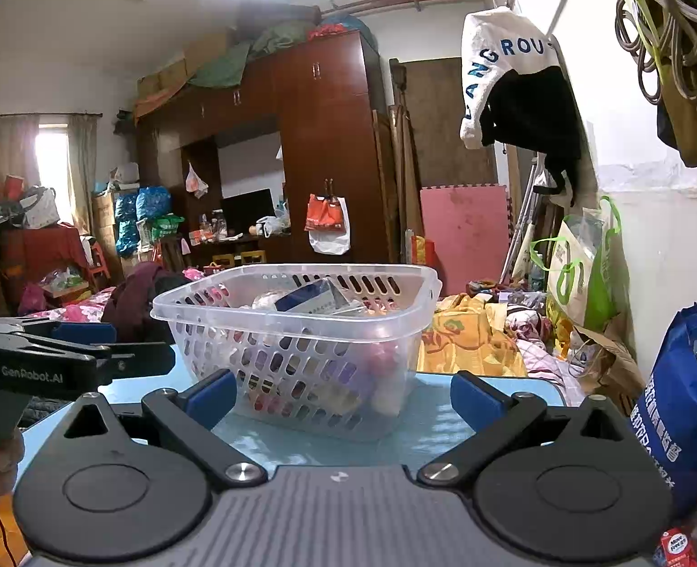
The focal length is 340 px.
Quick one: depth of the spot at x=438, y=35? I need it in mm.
That's 2319 millimetres.
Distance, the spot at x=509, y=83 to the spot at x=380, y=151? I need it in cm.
About 143.2 centimetres.
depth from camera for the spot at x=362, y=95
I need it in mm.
Approximately 2205 millimetres.
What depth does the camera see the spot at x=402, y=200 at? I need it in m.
I'd estimate 2.610 metres.
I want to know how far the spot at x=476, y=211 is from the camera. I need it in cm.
Estimated at 254.6 centimetres.
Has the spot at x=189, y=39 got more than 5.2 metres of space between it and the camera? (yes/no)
No
